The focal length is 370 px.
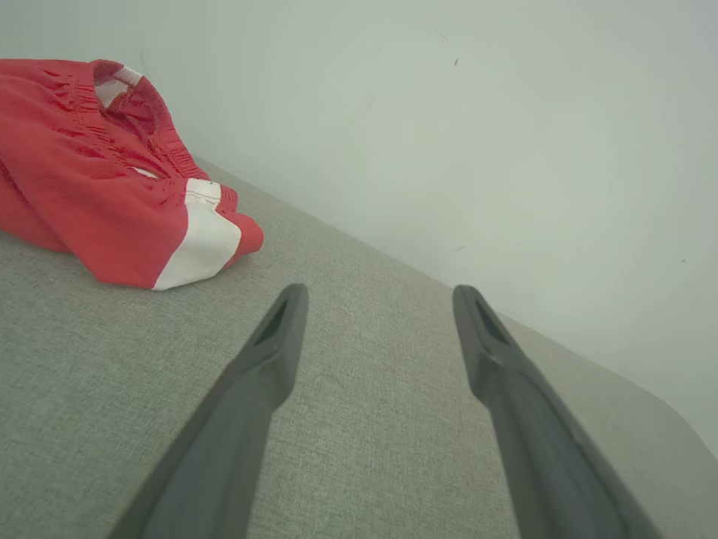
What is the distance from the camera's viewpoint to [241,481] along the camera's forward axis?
65 mm

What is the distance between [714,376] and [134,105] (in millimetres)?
1195

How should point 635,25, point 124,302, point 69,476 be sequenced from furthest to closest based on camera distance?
point 635,25
point 124,302
point 69,476

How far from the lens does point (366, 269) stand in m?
0.406

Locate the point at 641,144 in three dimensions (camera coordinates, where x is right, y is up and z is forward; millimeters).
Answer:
(454, 201, 565)

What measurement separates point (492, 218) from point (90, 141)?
1.862 ft

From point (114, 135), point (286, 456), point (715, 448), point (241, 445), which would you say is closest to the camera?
point (241, 445)

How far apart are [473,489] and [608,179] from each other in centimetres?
57.4

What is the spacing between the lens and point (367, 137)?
0.578 meters

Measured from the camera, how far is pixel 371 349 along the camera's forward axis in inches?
11.73

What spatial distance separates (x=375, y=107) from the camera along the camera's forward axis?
0.557 m

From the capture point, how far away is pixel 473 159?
1.923 ft

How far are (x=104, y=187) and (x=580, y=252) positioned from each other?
713 millimetres

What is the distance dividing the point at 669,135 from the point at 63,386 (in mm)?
794

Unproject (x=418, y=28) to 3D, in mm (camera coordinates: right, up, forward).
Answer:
(83, 335, 508)

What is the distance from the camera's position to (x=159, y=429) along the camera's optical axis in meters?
0.181

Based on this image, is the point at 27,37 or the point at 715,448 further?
the point at 715,448

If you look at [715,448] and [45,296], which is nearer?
[45,296]

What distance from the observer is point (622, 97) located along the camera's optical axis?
535mm

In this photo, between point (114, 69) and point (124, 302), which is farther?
point (114, 69)

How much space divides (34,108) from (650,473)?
2.086 ft

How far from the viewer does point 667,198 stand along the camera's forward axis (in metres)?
0.603

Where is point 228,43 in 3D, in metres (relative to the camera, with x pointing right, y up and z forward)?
(-0.186, 0.323, 0.526)
